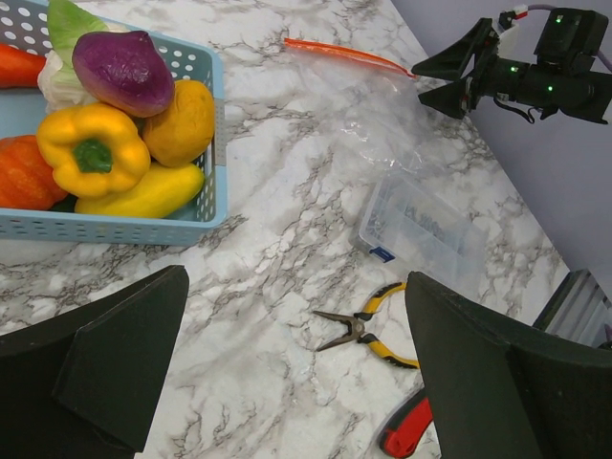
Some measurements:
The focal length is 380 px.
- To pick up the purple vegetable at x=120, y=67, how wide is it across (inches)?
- 2.3 inches
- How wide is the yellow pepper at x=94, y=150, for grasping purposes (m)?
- 0.067 meters
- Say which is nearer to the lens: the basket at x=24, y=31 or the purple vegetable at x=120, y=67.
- the purple vegetable
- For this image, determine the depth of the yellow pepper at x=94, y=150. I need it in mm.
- 284 millimeters
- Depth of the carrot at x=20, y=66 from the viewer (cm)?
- 35.3 centimeters
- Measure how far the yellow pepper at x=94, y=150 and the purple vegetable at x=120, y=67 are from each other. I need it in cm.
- 6.5 centimeters
